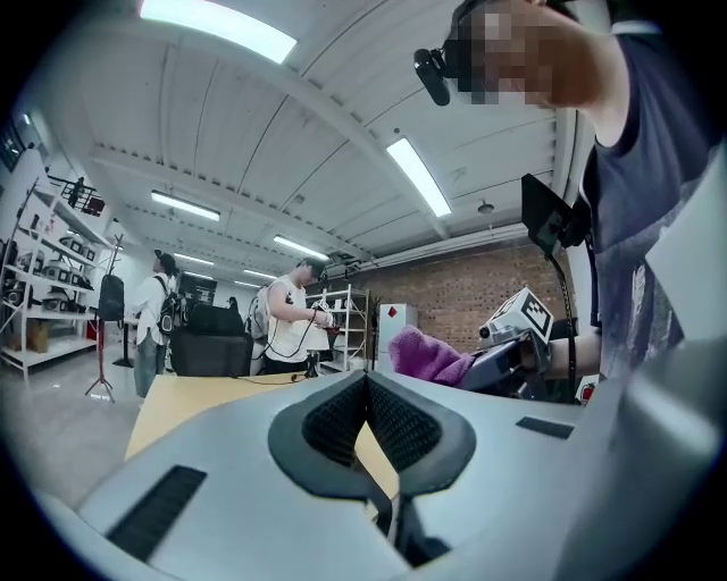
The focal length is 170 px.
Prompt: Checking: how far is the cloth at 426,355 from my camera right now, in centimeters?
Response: 18.6 centimeters

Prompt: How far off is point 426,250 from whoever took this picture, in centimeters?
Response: 305.6 centimeters

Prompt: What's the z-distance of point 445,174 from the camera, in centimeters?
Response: 175.0 centimeters

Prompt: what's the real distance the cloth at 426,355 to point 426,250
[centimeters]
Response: 317.5 centimeters

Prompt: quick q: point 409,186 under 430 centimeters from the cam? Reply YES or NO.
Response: YES

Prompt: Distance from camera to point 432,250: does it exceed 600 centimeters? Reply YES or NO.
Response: NO

